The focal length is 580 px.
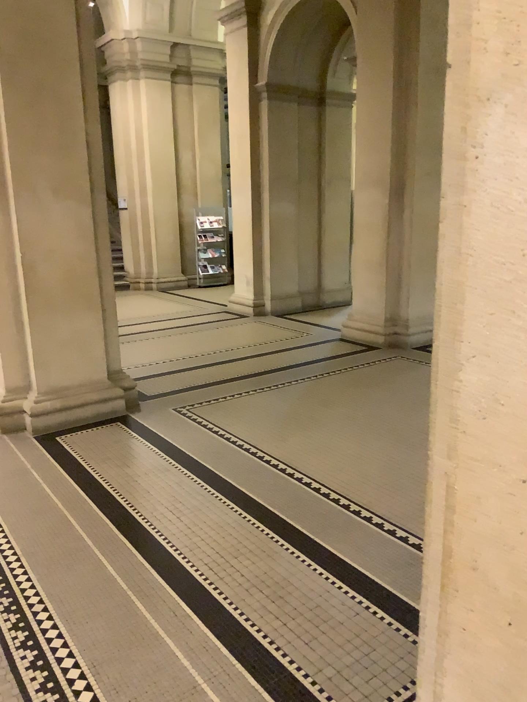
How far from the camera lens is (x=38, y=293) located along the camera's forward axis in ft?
13.8

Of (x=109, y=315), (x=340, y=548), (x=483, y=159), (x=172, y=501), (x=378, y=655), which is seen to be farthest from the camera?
(x=109, y=315)

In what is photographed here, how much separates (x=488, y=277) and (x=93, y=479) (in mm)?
3031

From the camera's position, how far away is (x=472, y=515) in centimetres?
106

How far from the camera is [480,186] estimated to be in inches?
37.3

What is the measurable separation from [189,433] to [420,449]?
1.61 metres

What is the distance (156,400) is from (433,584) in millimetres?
3879

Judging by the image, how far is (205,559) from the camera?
269 cm

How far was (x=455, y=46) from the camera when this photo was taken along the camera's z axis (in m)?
1.05

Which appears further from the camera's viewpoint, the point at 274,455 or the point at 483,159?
the point at 274,455

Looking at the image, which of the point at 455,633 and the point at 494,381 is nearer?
the point at 494,381

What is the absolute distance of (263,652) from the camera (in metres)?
2.12

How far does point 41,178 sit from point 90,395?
1.63m

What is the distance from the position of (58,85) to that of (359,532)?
3.50 meters

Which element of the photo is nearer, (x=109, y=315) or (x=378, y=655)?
(x=378, y=655)

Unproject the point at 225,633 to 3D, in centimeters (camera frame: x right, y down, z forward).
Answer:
(-14, 110, 221)

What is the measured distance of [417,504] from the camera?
10.3 feet

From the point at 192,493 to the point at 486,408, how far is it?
2554 mm

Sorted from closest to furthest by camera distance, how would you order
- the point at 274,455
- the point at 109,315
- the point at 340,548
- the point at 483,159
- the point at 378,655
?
the point at 483,159
the point at 378,655
the point at 340,548
the point at 274,455
the point at 109,315

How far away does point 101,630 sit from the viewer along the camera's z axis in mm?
2242

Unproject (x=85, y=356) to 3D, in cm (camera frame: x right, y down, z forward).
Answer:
(-137, 10, 450)

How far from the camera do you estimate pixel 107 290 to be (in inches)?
183

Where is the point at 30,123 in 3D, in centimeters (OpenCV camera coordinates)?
(-157, -149, 394)
